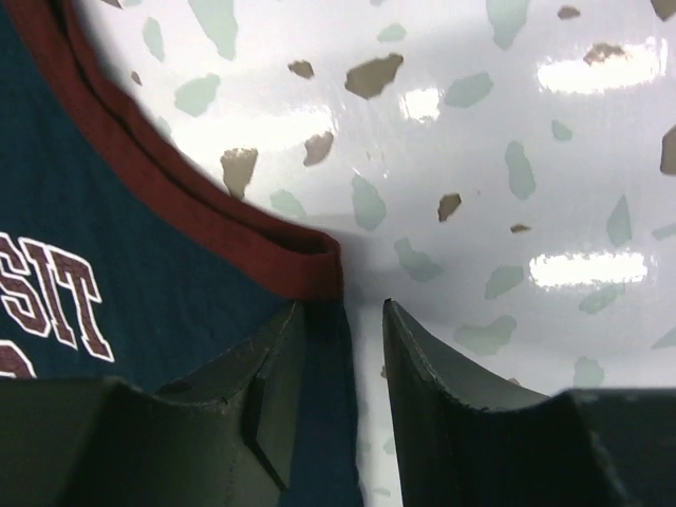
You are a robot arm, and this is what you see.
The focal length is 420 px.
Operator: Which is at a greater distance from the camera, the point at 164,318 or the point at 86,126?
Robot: The point at 164,318
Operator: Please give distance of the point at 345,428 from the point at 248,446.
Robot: 117 millimetres
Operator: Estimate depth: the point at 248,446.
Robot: 66 millimetres
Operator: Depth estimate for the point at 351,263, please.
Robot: 153 millimetres
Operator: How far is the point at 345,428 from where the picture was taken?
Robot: 175 millimetres
